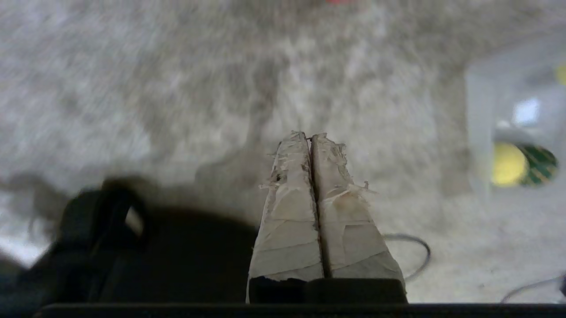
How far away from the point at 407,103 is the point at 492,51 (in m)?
0.12

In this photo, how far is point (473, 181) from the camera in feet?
1.64

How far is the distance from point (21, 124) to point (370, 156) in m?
0.54

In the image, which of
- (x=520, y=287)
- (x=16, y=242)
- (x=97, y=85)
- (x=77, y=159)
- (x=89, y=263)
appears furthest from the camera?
(x=520, y=287)

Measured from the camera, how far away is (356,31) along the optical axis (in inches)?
13.70

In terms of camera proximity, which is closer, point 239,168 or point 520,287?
point 239,168

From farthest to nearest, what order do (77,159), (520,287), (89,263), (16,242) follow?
(520,287) → (16,242) → (77,159) → (89,263)

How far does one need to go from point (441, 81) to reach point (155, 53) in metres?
0.38

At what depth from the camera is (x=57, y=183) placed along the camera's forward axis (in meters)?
0.49

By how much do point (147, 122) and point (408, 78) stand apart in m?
0.38

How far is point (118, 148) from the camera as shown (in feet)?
1.47

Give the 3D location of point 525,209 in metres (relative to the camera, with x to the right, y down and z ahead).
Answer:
(0.471, 0.096, 0.548)

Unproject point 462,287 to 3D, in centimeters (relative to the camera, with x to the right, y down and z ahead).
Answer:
(46.3, 33.1, 72.6)

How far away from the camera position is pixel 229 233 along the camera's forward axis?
53.2 cm

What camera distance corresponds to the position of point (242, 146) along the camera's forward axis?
45.0 centimetres

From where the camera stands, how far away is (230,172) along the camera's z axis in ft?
1.59

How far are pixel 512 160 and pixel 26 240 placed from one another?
0.90m

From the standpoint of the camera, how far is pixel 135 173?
480 mm

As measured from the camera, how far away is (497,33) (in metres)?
0.35

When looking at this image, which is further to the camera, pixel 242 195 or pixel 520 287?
pixel 520 287

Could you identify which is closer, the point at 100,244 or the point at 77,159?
the point at 100,244

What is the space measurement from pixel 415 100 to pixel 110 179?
51.1 cm

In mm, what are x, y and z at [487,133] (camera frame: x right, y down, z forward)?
(319, -42, 440)
